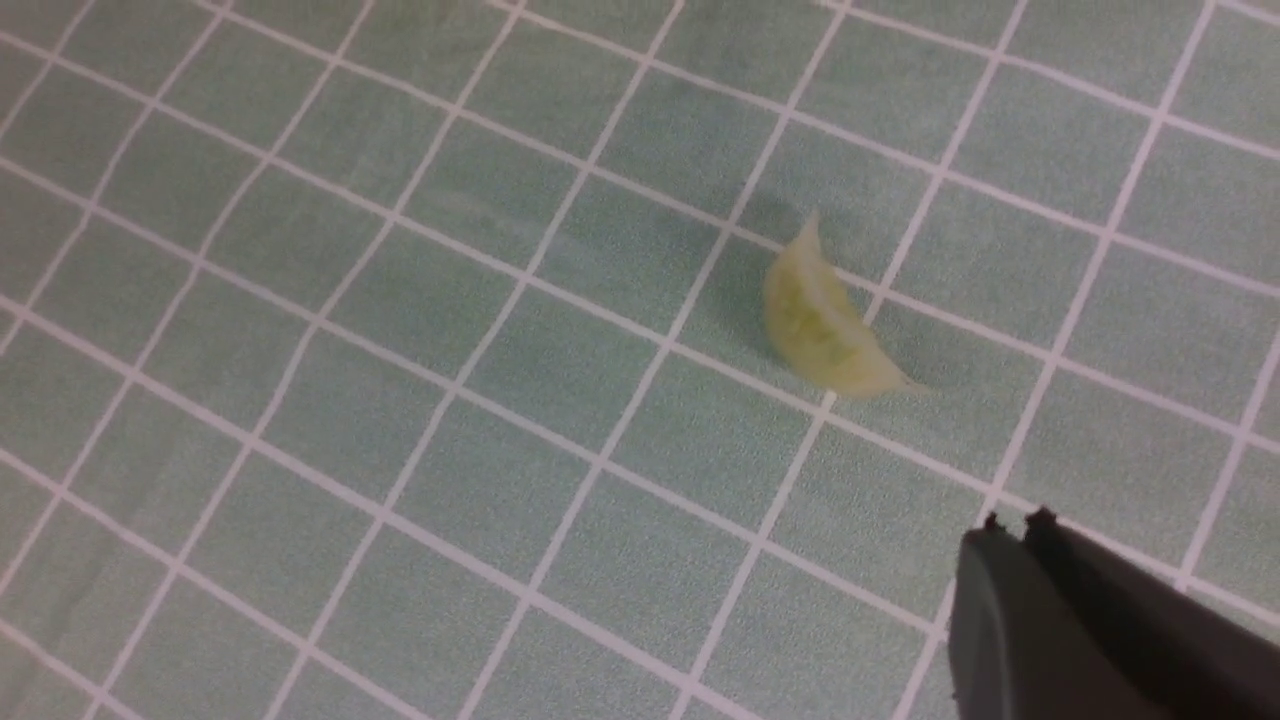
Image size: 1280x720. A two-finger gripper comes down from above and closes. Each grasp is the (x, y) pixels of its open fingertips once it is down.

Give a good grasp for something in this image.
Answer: [[728, 344], [880, 289]]

